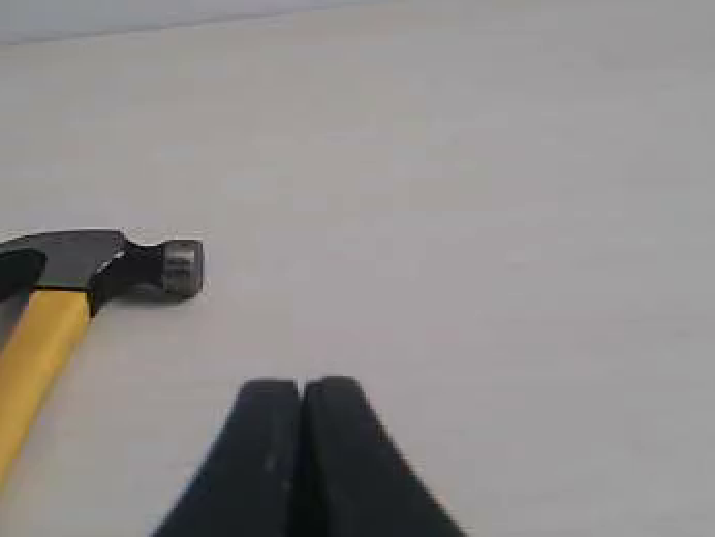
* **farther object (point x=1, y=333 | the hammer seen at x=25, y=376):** point x=1, y=333
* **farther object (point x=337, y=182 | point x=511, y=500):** point x=337, y=182
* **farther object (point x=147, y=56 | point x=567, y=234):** point x=147, y=56
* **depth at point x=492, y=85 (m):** 0.577
